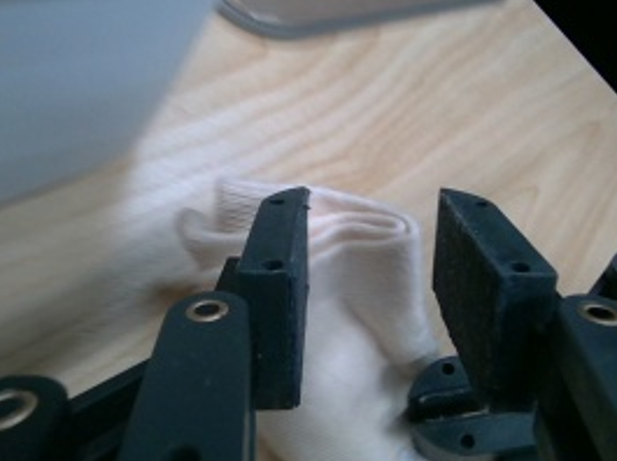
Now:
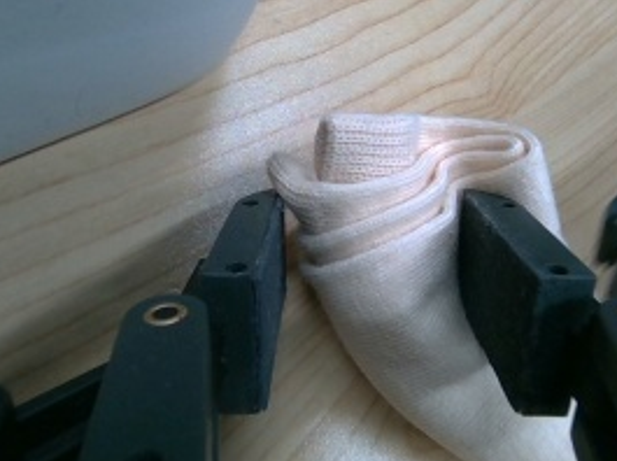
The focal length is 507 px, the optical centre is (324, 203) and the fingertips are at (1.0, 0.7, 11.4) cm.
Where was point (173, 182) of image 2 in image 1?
[89, 246]
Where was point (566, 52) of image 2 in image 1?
[430, 136]
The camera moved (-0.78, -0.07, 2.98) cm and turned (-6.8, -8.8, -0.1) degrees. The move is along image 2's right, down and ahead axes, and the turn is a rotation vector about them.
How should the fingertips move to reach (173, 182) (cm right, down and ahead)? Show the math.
Same point in image 1: (89, 246)
Lens distortion: small
Corrected for the turn = (89, 246) rotated by (6.8, 8.8, 0.1) degrees = (179, 185)
Shift in x = 179 - 173 = 6 px, too small to triangulate
Depth by eye ≈ 11.0 cm
Right of the camera = (x - centre x) × depth / focal length = (173 - 324) × 11.0 / 507 = -3.3 cm
Down from the camera = (y - centre y) × depth / focal length = (182 - 203) × 11.0 / 507 = -0.5 cm
From the fingertips = (right, down, depth) - fingertips = (-3.3, -0.5, 11.0) - (1.0, 0.7, 11.4) = (-4.3, -1.2, -0.4) cm
Between the fingers? maybe
